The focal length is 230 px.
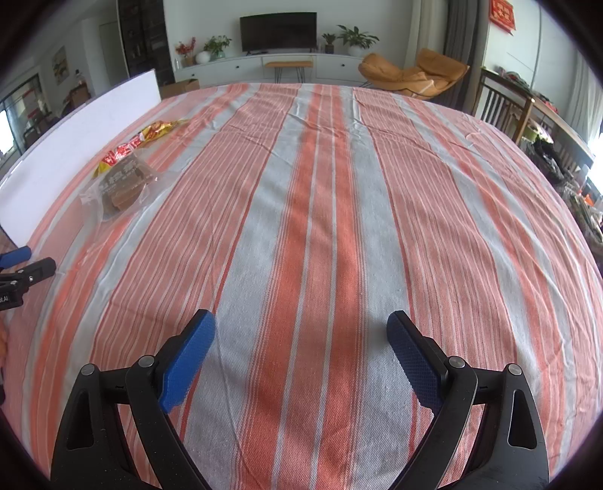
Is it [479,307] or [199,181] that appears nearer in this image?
[479,307]

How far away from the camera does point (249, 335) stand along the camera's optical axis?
4.55 inches

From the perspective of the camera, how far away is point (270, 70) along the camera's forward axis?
2.076m

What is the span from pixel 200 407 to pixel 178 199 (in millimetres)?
167

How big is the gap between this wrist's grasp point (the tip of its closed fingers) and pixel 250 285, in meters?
0.034

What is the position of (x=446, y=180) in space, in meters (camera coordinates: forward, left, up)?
(0.200, -0.153, 0.073)

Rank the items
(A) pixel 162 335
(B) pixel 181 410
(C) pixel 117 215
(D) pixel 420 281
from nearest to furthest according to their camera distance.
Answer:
(B) pixel 181 410, (A) pixel 162 335, (D) pixel 420 281, (C) pixel 117 215

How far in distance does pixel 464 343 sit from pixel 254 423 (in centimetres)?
12.4

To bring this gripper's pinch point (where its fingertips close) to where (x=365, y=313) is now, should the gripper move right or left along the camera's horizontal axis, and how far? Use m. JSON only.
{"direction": "right", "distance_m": 0.036}

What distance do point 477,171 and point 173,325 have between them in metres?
0.347

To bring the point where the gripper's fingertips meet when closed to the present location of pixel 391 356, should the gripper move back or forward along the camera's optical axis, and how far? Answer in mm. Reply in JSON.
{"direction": "back", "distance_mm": 23}

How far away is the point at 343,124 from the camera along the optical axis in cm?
26.8

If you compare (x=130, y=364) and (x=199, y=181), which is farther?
(x=199, y=181)

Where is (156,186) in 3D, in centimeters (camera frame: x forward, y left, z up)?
(19.9, 14.5, 6.5)

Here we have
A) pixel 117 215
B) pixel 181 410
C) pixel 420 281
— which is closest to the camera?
pixel 181 410

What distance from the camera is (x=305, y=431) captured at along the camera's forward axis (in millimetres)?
85

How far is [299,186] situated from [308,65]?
8.227ft

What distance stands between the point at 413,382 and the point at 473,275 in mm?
103

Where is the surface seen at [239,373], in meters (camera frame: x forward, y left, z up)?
(0.103, 0.030, -0.062)

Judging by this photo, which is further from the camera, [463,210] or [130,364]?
[463,210]

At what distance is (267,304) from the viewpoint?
127 mm

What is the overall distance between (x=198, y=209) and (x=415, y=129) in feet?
1.004

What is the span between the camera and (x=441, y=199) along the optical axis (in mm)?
181

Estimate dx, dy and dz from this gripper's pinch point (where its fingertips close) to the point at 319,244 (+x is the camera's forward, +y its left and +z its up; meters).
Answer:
(0.022, -0.012, 0.040)

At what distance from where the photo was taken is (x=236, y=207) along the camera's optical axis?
17.4 centimetres

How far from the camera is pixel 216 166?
0.212 m

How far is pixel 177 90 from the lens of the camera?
1.984m
